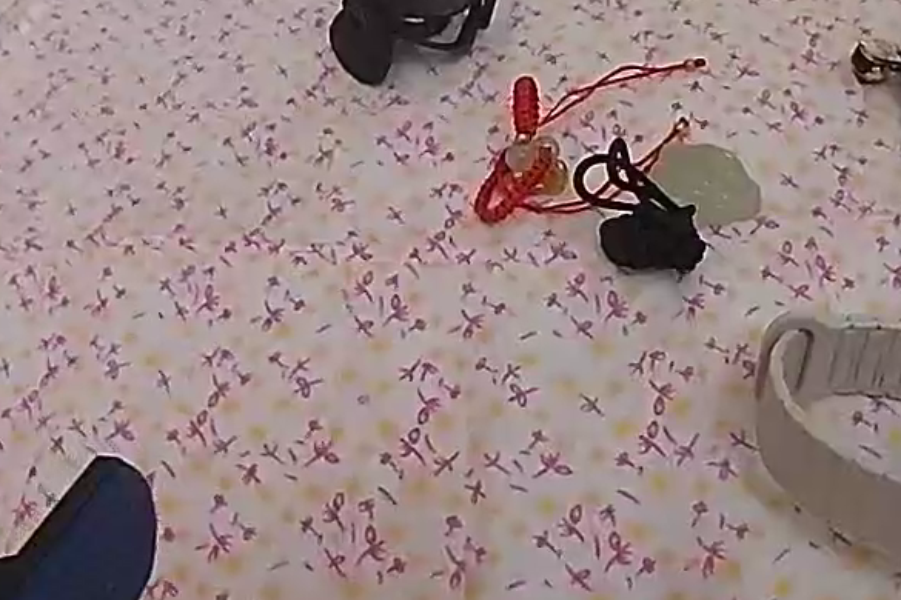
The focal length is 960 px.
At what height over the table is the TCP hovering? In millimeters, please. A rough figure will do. The tips are 72 mm up.
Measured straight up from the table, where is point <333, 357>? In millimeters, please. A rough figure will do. It's 0 mm up.
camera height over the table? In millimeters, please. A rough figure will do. The camera is at 189 mm.
